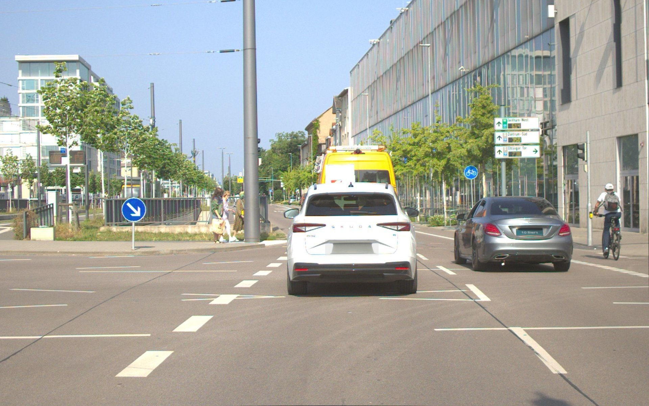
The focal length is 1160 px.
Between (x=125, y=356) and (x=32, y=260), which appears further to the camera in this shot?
(x=32, y=260)

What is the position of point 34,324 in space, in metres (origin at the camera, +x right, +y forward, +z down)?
(-3.20, 12.90, 1.39)

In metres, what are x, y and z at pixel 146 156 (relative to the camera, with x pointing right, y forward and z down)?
(-10.70, 70.51, -2.56)

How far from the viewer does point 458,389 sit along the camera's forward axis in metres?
8.85

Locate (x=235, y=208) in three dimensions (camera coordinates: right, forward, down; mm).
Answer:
(-2578, 34231, 273)

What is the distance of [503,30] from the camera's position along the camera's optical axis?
2598 inches

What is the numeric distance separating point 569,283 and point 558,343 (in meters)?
7.35

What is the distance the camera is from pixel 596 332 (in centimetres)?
1198

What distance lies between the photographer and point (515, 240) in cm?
2046

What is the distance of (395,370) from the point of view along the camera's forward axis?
374 inches

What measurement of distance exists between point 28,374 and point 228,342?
2.46 meters

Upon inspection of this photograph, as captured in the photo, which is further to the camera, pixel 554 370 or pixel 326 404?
pixel 554 370

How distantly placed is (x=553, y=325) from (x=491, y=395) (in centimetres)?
440

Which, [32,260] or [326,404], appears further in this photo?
[32,260]

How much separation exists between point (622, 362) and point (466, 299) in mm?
5420

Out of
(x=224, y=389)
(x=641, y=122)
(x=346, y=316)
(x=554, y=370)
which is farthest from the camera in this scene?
(x=641, y=122)

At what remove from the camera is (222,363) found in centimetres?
1002

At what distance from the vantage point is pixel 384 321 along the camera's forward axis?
42.6 ft

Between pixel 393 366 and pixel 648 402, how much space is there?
2.30m

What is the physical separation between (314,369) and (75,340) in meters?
2.97

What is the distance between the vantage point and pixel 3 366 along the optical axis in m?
9.98

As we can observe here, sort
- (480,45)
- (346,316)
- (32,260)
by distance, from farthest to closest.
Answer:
(480,45) > (32,260) > (346,316)

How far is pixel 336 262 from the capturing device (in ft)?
49.7
